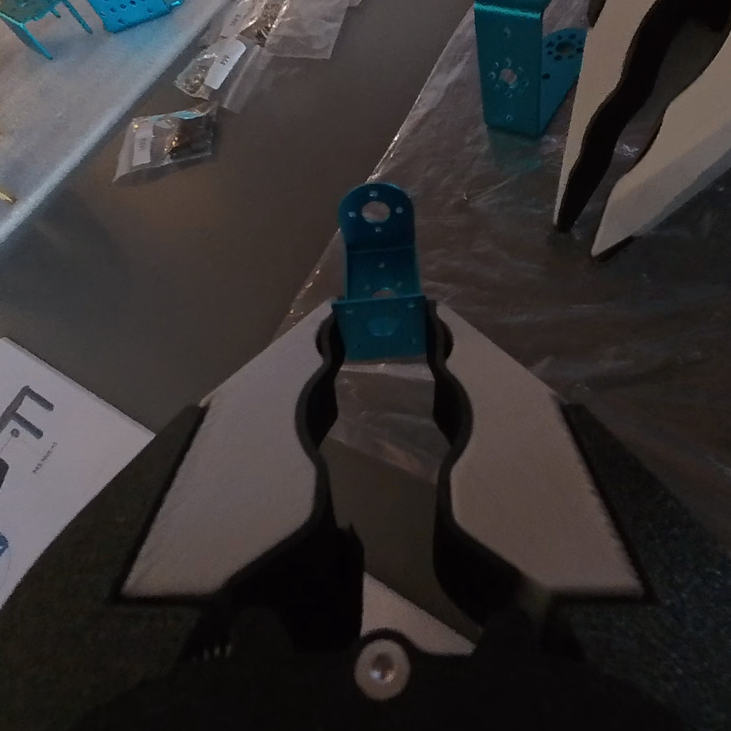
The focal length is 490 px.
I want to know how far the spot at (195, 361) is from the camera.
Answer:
0.212 m
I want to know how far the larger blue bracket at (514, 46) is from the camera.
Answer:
0.172 m
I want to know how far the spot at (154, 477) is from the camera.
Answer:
0.081 m
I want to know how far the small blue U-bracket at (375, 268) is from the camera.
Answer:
0.152 m
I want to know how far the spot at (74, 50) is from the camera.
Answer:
0.332 m
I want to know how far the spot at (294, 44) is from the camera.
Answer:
0.269 m
